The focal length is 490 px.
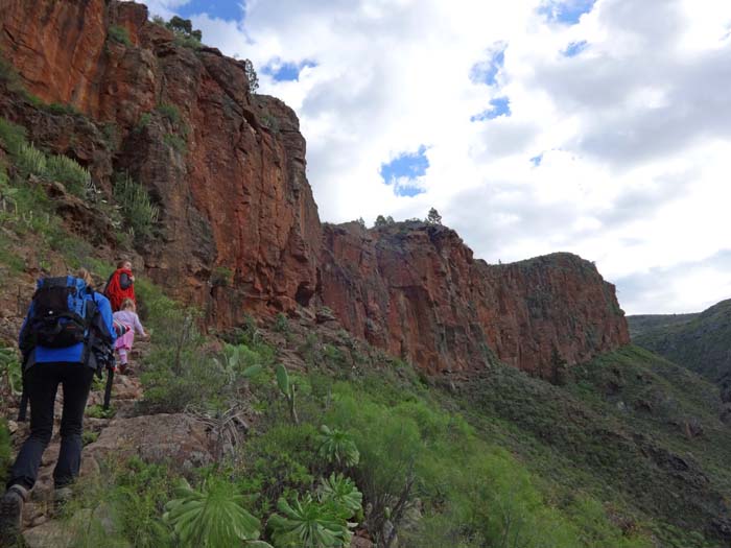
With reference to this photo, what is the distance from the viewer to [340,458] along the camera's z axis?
6.56 meters

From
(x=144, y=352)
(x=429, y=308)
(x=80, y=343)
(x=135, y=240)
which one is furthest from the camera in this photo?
(x=429, y=308)

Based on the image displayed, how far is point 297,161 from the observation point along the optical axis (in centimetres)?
2614

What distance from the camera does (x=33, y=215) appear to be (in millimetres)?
9672

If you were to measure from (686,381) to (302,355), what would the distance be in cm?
6048

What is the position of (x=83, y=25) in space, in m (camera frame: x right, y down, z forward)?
(-8.66, -7.62, 15.11)

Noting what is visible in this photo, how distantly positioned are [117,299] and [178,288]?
7120 millimetres

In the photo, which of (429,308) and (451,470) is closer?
(451,470)

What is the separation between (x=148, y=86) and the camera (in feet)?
53.1

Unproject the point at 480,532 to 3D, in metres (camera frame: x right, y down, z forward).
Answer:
(1.82, 4.08, 7.76)

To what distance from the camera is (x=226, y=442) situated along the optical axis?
17.9ft

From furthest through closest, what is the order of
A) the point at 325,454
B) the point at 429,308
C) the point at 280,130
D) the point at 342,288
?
1. the point at 429,308
2. the point at 342,288
3. the point at 280,130
4. the point at 325,454

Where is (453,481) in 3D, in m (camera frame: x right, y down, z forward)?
(1.48, 3.48, 8.25)

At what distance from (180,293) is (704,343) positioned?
84284mm

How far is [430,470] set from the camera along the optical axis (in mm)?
7992

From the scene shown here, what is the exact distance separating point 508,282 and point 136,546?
2559 inches

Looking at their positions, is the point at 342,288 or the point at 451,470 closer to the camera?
the point at 451,470

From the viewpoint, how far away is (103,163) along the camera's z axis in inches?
542

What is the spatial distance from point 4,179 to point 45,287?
710 centimetres

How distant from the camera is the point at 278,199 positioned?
23.1m

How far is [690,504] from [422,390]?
16.2 metres

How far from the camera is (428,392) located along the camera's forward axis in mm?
30672
